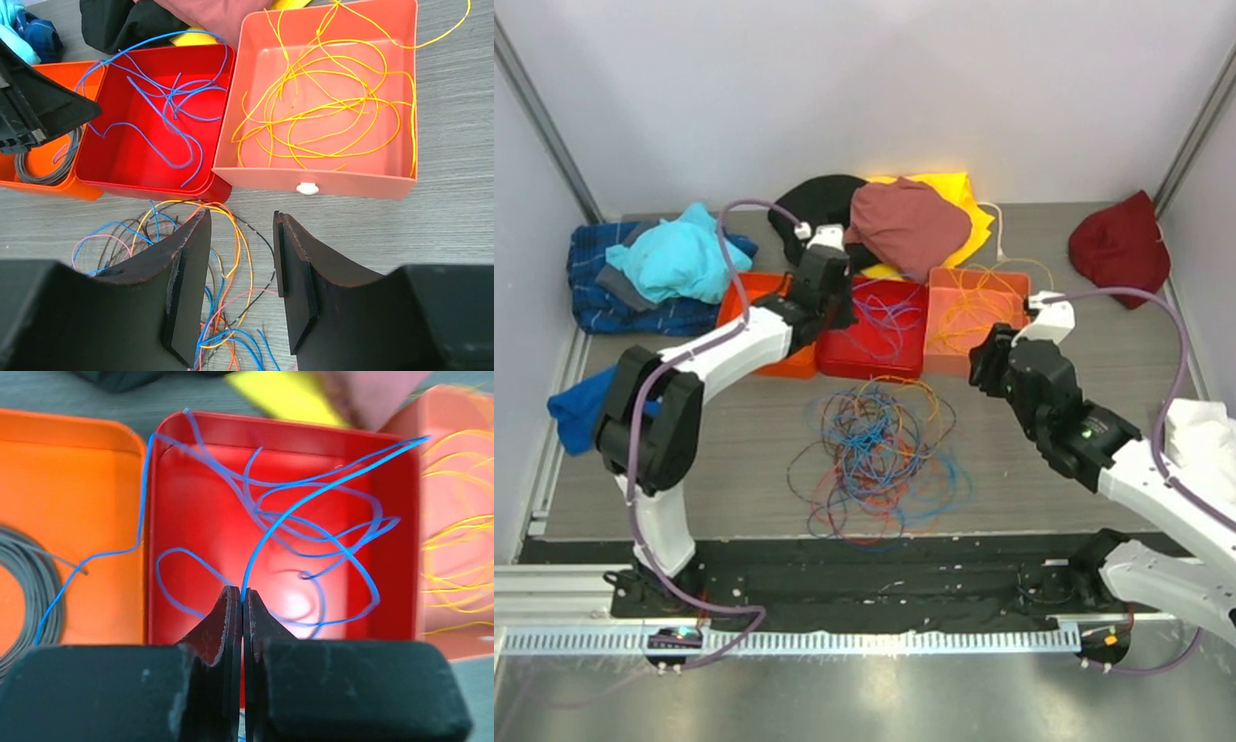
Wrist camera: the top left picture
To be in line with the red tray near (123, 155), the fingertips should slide 17.1 cm to the left.
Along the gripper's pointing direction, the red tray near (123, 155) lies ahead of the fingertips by 21.8 cm.
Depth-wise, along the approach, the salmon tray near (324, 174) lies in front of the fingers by 9.4 cm.
